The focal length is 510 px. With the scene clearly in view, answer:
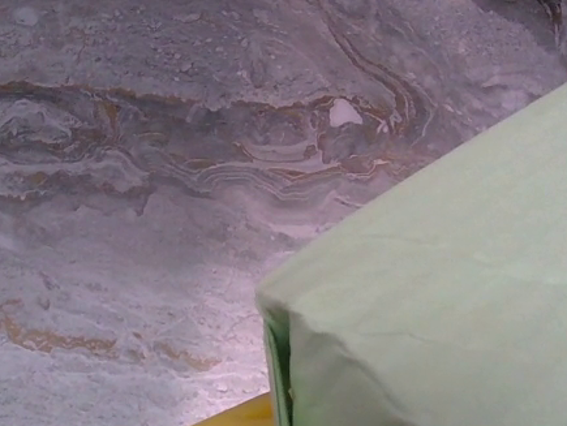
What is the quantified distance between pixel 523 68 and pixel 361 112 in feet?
0.451

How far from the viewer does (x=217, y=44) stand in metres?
0.299

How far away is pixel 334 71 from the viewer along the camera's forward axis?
0.318 m

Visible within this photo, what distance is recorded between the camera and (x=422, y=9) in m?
0.343

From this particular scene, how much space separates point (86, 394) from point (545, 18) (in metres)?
0.395

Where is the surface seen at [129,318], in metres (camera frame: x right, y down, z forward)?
(-0.079, 0.054, 0.266)

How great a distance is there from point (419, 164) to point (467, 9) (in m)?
0.122

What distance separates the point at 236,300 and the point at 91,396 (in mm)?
86

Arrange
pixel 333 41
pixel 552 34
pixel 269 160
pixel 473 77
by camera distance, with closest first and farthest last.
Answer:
pixel 269 160 → pixel 333 41 → pixel 473 77 → pixel 552 34

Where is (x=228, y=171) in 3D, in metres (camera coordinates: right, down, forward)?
(-0.030, -0.023, 0.291)

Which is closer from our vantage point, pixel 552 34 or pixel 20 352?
pixel 20 352

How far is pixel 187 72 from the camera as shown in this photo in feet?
0.958

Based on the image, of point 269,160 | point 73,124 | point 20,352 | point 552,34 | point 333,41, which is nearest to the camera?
point 20,352

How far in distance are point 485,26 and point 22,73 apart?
29.6 centimetres

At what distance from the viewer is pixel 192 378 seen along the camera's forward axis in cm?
27.0

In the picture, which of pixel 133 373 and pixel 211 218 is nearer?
pixel 133 373

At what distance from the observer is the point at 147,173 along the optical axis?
0.278 metres

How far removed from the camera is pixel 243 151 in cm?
29.5

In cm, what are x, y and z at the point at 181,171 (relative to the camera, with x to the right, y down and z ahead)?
(-5.5, -2.3, 28.4)

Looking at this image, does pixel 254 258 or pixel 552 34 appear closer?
pixel 254 258

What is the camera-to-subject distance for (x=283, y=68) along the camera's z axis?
0.309 metres

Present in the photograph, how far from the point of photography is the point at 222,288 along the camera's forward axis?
28.1cm

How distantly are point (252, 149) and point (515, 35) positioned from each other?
0.715 ft
